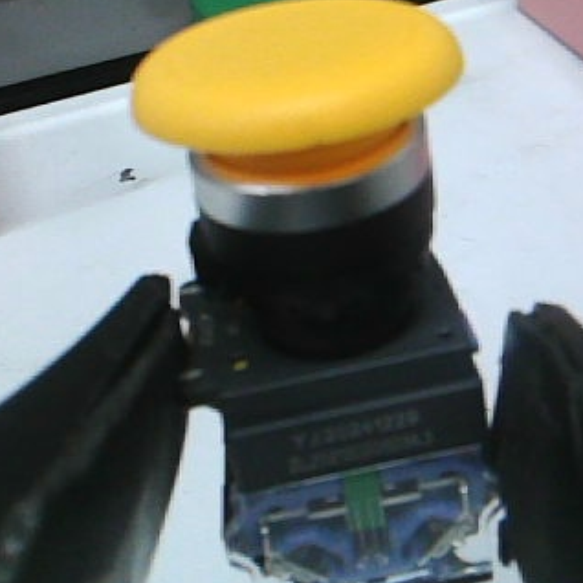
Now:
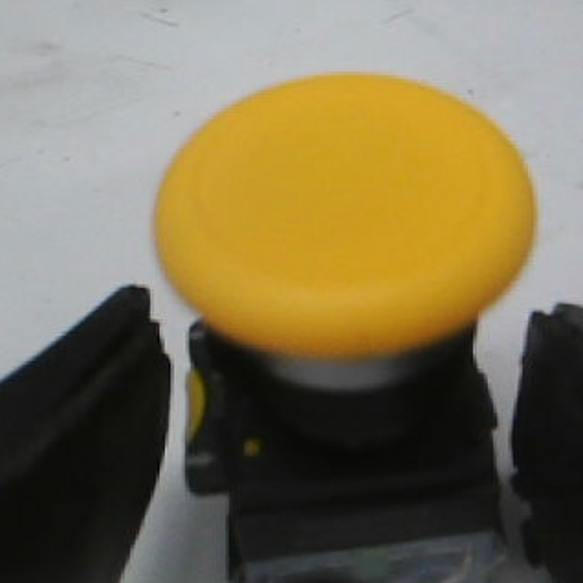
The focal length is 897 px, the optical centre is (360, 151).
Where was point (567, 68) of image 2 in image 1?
hidden
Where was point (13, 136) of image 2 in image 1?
hidden
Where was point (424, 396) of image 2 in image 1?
on the gripper
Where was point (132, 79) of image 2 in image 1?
hidden
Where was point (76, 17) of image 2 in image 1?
hidden
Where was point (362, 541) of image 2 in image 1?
moved
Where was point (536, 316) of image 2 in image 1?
on the gripper
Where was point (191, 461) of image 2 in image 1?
on the gripper
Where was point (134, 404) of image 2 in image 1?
on the gripper
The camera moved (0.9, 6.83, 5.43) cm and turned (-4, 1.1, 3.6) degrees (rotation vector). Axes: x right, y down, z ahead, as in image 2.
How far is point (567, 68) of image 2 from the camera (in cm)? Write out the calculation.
Match in image 1: hidden, so can't triangulate
Estimated depth ≈ 22.0 cm
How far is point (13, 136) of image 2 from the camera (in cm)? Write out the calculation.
Match in image 1: hidden, so can't triangulate
Estimated depth ≈ 20.4 cm
